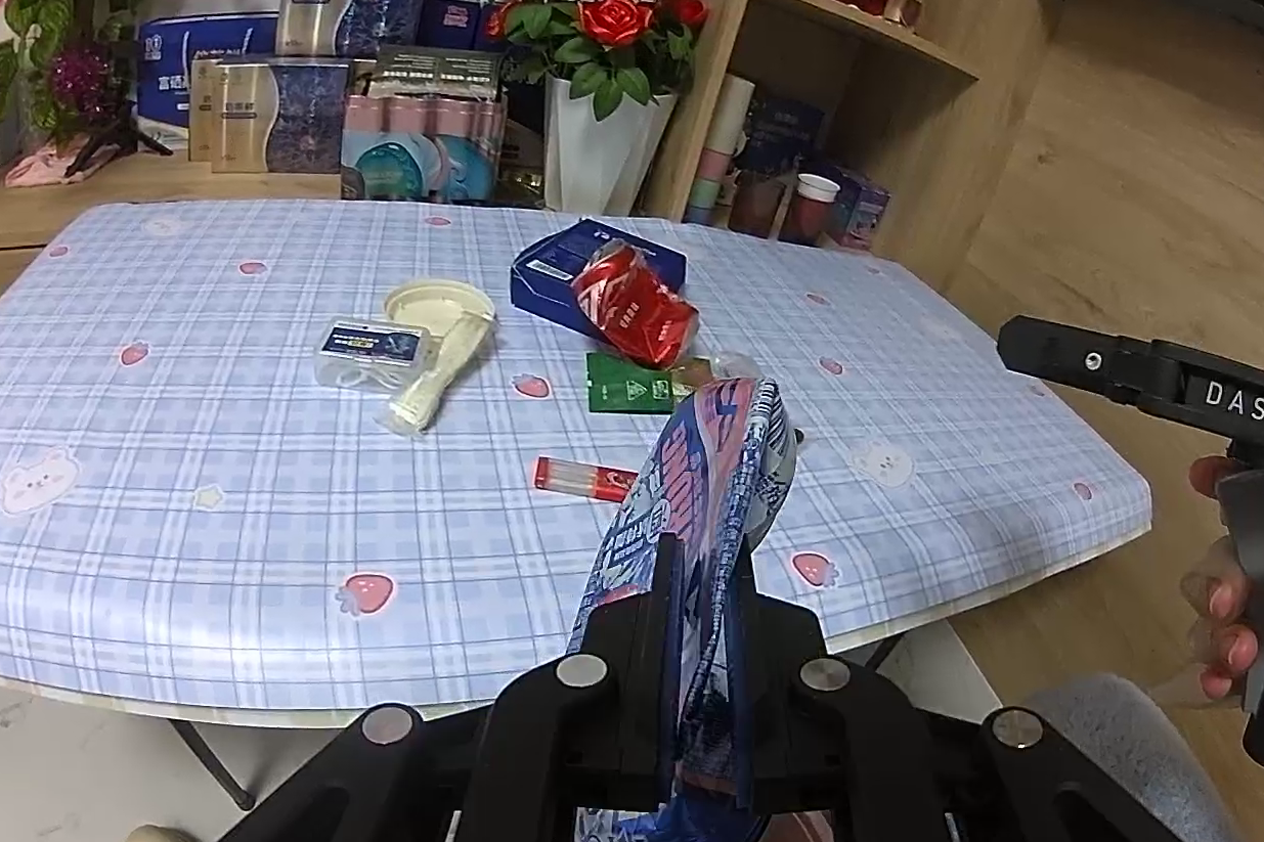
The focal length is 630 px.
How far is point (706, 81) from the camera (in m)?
0.725
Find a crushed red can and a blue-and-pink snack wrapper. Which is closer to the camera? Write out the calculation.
Crushed red can: pixel (643, 319), depth ≈ 49.1 cm
Blue-and-pink snack wrapper: pixel (716, 476), depth ≈ 13.1 cm
Comparison: 13.1 < 49.1
Closer to the camera: blue-and-pink snack wrapper
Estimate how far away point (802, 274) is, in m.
0.801
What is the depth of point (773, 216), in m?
0.951
